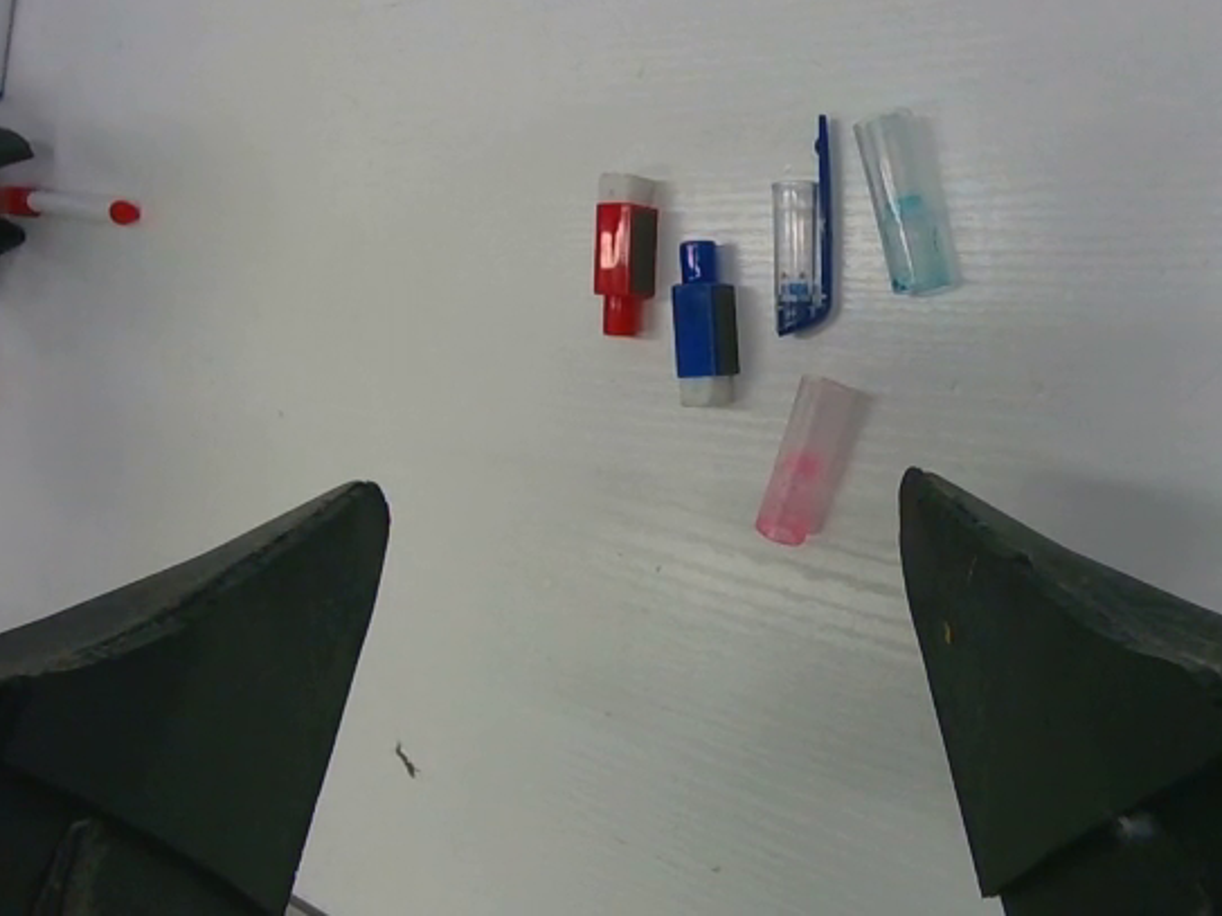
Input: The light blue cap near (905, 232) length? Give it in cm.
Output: 3.9 cm.
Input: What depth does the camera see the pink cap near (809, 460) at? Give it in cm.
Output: 20.3 cm.
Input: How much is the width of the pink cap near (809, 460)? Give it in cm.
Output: 1.5 cm.
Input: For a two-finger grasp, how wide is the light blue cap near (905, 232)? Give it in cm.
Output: 1.5 cm.
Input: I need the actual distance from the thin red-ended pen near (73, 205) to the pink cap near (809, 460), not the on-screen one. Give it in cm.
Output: 34.8 cm.
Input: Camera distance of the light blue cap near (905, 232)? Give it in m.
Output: 0.186 m.
